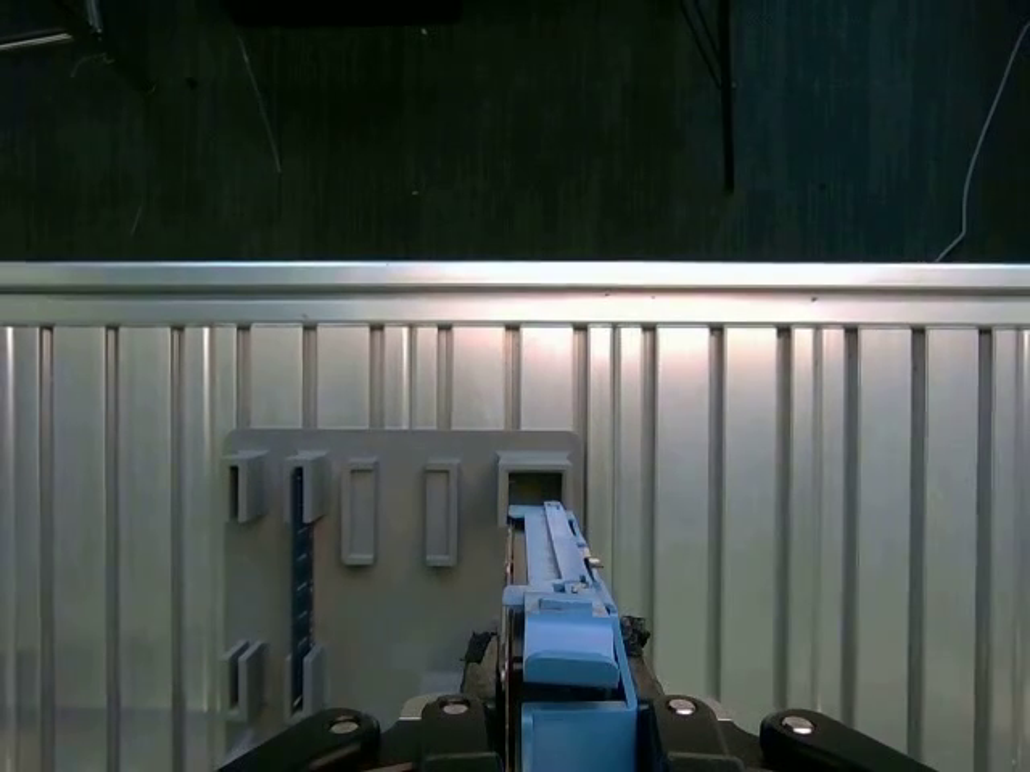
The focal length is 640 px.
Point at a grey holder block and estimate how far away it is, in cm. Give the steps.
Location: (441, 470)
Endpoints: (441, 460), (441, 566)
Span in the image = 566 − 460 = 106 px
True span ≈ 5.9 cm
Distance = focal length × true span / span in the image = 640 × 5.9 / 106 = 35.6 cm
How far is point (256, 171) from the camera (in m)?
1.20
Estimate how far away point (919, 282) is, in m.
0.37
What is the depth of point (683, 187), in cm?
118.4
